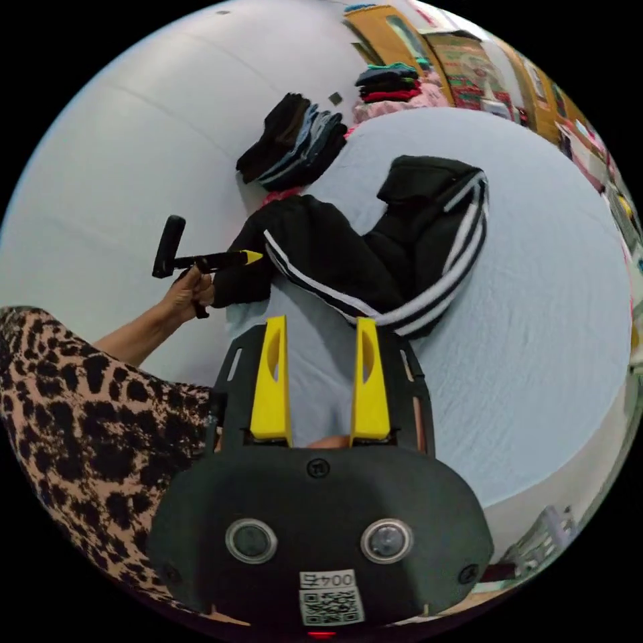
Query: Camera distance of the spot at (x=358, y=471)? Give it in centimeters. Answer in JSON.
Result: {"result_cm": 4.3}
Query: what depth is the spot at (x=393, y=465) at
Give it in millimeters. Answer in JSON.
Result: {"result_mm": 44}
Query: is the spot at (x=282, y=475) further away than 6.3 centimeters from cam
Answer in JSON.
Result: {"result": false}
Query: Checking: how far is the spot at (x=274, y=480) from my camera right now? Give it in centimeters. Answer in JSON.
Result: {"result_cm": 4.1}
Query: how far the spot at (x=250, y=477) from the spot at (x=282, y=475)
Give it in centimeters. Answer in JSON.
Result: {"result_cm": 1.0}
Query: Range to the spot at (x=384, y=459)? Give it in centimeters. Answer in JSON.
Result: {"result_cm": 4.6}
